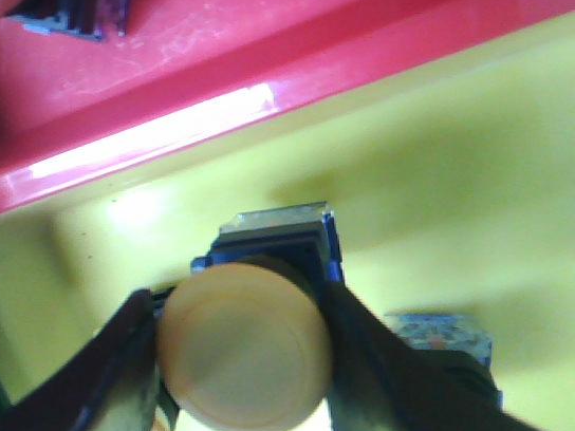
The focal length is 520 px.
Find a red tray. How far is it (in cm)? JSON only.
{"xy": [17, 115], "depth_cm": 20.1}
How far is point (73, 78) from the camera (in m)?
0.194
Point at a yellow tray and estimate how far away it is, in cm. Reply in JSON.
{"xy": [442, 163], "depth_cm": 18.3}
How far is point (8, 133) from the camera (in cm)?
20.2
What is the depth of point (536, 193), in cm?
18.1
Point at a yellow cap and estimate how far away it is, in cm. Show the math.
Position in the image: (244, 344)
Edge pixels: (158, 350), (330, 350)
Span in pixels = 330 - 158 = 172 px
Real span ~ 3.3 cm
Depth = focal length * real span / span in pixels = 520 * 3.3 / 172 = 10.0 cm
